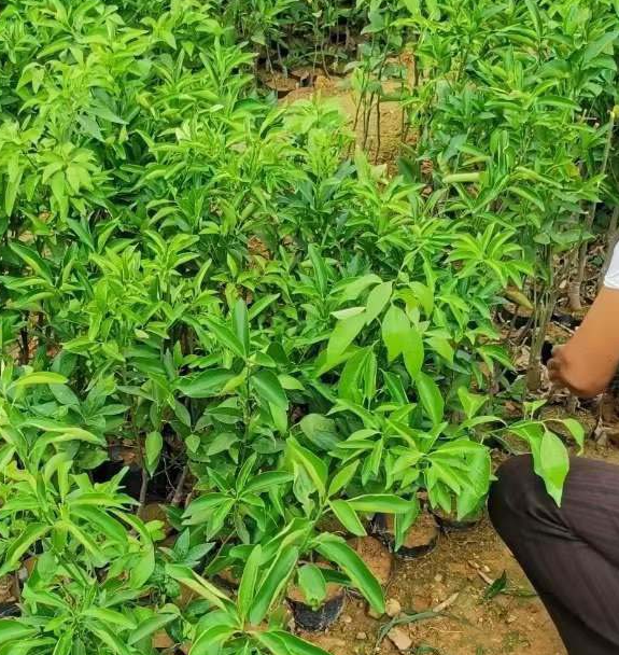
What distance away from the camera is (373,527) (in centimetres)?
295

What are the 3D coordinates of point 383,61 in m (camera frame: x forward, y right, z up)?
(3.95, 0.28, 0.99)

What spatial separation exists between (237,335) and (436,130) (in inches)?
49.3

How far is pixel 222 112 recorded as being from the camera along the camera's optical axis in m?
2.65

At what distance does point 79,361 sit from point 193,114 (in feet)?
2.34

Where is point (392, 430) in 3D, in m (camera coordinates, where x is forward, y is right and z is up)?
(2.07, 0.16, -0.19)

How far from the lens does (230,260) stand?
2.40 meters

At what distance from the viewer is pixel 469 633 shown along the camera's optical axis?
9.43ft

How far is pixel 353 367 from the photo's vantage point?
2.06m

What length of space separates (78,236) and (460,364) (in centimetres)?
92

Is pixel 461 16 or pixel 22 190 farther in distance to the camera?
pixel 461 16

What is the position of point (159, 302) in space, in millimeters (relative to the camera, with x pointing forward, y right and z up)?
(2204, -311, 53)

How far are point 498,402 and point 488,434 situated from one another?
0.84 metres

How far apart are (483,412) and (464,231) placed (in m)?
0.61

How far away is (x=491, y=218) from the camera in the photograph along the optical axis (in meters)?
2.55

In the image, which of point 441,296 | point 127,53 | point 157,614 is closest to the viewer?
point 157,614

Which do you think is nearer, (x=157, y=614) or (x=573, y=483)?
(x=157, y=614)

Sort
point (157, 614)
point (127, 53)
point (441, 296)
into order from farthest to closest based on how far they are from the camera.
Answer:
point (127, 53) → point (441, 296) → point (157, 614)

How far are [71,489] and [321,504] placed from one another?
573 millimetres

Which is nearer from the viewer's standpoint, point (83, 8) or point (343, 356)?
point (343, 356)

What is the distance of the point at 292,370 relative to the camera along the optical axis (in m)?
2.22

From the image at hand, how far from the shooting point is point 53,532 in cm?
185

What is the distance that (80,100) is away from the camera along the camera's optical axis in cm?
254
